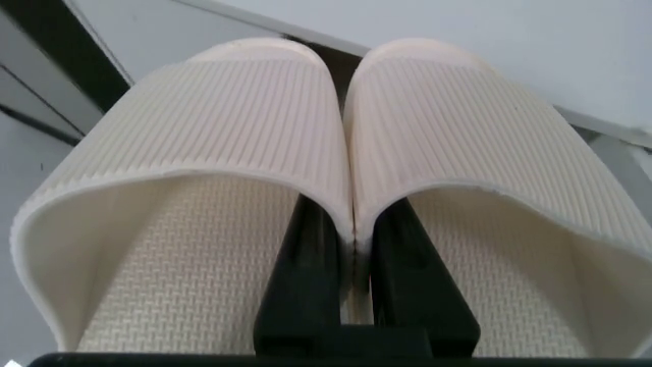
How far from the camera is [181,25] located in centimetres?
33.2

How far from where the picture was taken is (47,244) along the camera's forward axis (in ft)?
0.439

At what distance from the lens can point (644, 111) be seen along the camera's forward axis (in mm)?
280

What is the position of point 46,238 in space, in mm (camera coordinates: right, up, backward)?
(-111, -22, -132)

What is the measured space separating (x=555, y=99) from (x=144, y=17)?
0.400 meters

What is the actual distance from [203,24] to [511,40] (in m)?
0.302

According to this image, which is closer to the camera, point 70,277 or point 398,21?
point 70,277

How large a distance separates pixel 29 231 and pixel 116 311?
0.046 metres

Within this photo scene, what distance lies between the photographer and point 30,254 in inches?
4.96

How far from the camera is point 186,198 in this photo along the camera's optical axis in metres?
0.144

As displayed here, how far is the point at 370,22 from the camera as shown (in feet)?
1.090

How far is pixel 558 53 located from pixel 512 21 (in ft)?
0.176

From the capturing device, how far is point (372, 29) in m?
0.328

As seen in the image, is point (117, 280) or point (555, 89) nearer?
point (117, 280)

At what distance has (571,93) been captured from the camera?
290mm

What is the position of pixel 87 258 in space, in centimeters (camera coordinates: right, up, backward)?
(-10.9, -3.5, -15.3)
